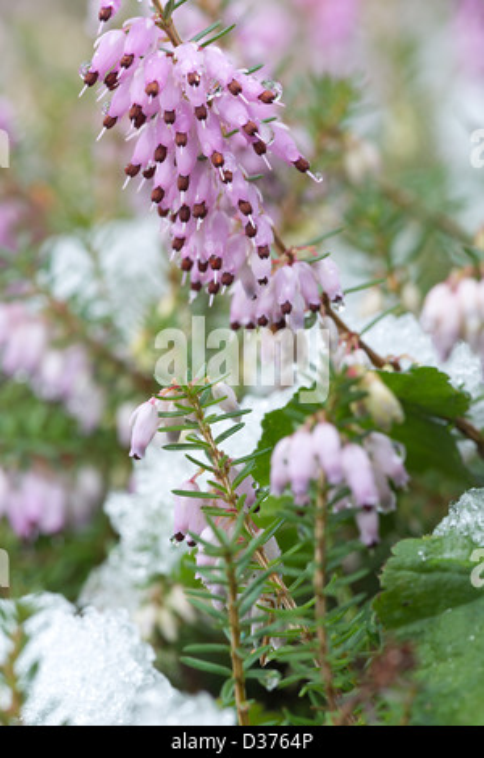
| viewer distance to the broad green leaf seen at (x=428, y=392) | 23.6 cm |
